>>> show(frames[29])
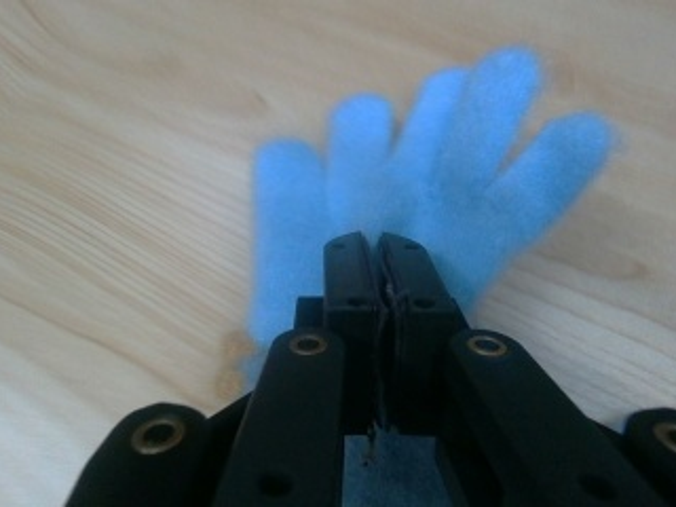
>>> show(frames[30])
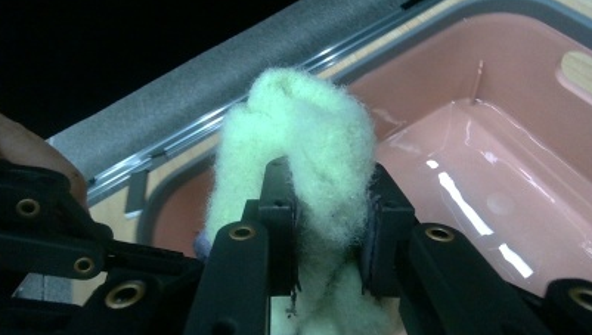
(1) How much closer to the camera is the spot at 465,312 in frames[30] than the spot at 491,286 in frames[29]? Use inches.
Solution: 3.5
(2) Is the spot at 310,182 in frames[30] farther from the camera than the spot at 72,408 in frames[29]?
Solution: No.
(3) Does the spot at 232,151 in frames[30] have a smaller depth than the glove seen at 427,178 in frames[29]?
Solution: Yes.
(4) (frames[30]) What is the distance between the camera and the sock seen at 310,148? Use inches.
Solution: 3.2
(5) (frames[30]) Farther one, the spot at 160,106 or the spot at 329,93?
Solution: spot at 160,106
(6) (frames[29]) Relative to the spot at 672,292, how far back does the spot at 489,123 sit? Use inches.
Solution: 1.0
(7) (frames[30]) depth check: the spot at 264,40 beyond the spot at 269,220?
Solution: Yes.
